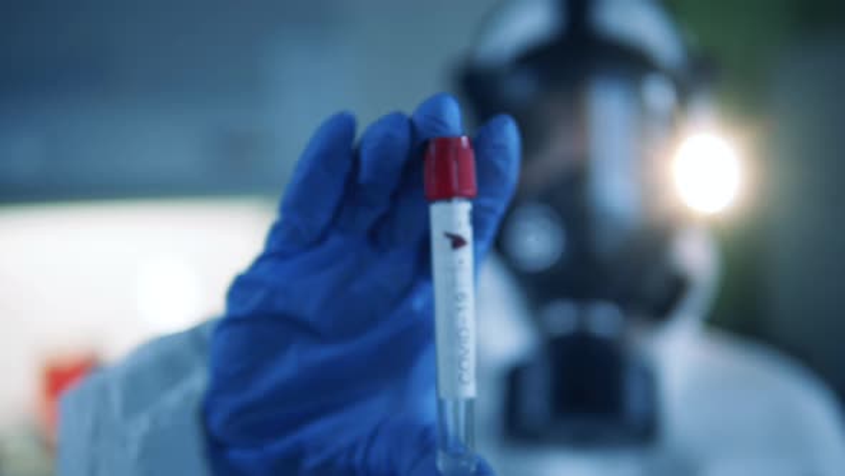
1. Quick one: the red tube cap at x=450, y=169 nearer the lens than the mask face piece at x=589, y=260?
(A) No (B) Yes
B
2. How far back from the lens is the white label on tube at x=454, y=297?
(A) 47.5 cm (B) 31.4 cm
B
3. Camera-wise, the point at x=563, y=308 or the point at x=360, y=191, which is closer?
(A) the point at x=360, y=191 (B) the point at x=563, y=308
A
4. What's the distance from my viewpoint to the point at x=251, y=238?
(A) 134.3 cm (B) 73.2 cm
B
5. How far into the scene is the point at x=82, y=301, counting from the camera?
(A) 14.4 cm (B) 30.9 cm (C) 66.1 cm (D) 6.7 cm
C
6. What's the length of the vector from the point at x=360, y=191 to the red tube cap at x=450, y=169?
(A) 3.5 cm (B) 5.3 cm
B
